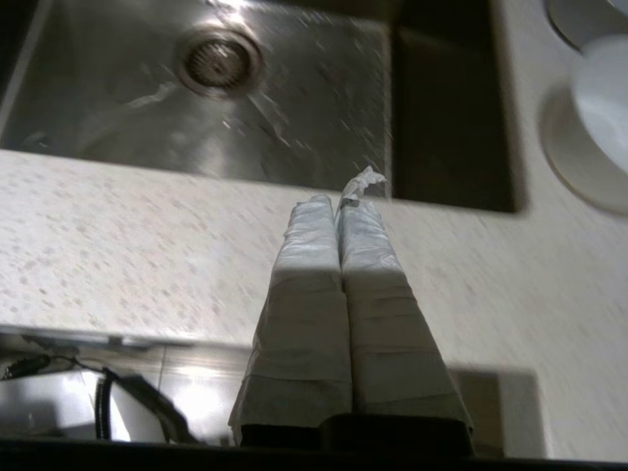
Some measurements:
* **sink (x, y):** (186, 105)
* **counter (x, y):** (69, 223)
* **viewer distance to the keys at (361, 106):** Not in this picture
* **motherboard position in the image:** Not found
